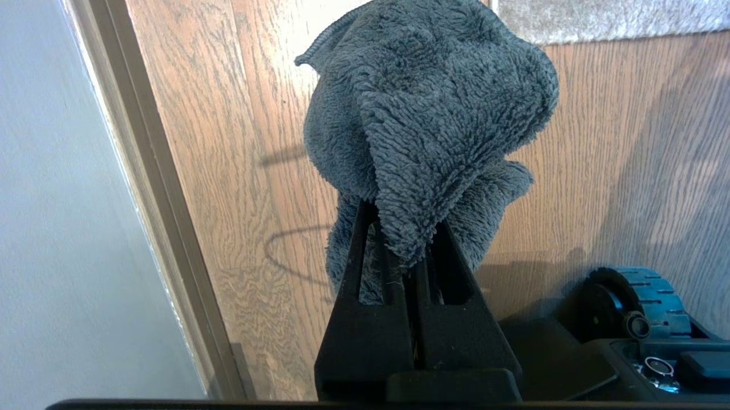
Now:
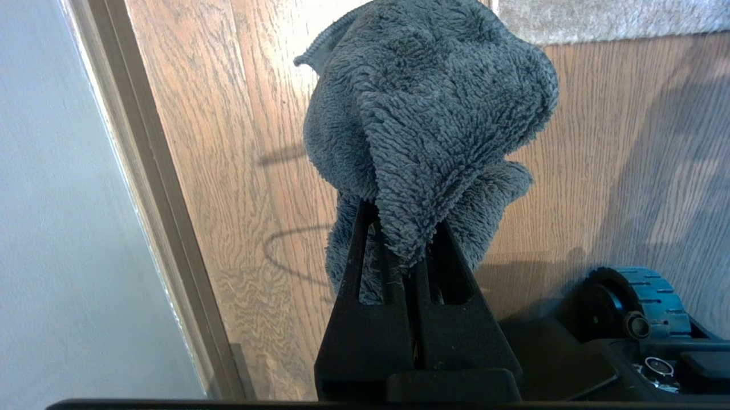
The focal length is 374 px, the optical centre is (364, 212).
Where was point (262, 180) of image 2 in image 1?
[262, 180]
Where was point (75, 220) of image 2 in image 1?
[76, 219]
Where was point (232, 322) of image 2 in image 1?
[232, 321]
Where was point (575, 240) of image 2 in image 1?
[575, 240]
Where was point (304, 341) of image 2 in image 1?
[304, 341]
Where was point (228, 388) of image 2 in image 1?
[228, 387]
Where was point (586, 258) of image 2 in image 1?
[586, 258]
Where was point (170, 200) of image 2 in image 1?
[171, 200]
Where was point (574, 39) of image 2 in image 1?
[573, 38]
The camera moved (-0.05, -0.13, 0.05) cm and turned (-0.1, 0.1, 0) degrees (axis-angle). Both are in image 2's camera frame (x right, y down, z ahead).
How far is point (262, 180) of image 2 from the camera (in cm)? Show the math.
Same point in image 1: (262, 180)
Lens distortion: small
With the camera's turn undone = (262, 180) rotated by (0.1, -0.1, 0) degrees = (261, 179)
Parallax in x = 261 - 262 = -1 px, too small to triangulate
Depth by eye ≈ 49.6 cm
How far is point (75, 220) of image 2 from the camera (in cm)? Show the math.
Same point in image 1: (76, 219)
Lens distortion: small
With the camera's turn undone = (76, 219) rotated by (0.1, -0.1, 0) degrees = (75, 218)
Parallax in y = 218 - 220 = -2 px, too small to triangulate
Depth by eye ≈ 34.1 cm
